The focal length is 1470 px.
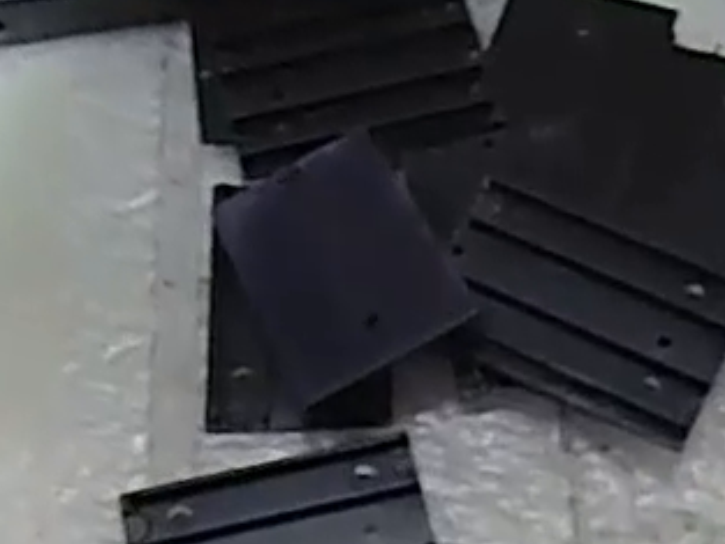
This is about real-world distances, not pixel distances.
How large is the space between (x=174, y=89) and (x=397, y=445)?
0.315 ft

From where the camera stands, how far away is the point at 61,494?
27.3 cm

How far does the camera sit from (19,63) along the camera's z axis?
32.4 cm

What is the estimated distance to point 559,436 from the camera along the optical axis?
0.28 m

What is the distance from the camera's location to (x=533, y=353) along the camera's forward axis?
0.26 m

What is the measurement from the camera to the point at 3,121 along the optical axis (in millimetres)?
317

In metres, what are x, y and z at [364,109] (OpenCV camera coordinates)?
(0.000, -0.033, 0.300)

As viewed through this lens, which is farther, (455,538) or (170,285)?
(170,285)

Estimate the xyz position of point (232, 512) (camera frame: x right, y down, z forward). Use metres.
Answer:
(-0.024, 0.044, 0.269)

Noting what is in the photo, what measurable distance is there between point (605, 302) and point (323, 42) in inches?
3.38

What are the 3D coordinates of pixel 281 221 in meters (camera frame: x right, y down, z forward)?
(-0.016, -0.010, 0.288)

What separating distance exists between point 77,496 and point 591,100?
130 mm

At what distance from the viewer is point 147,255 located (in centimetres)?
29.8

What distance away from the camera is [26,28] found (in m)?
0.32

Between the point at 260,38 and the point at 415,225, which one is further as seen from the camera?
the point at 260,38

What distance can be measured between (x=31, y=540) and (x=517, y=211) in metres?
0.11

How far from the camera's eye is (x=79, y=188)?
307mm

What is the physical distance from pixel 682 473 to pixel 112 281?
11.8 centimetres

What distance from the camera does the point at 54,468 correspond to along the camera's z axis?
10.84 inches

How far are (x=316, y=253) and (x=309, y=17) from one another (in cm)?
6.2

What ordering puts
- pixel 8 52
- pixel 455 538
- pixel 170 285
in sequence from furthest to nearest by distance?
pixel 8 52, pixel 170 285, pixel 455 538

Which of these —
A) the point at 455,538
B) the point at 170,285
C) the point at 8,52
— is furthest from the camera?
the point at 8,52

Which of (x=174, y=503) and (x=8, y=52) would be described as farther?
(x=8, y=52)
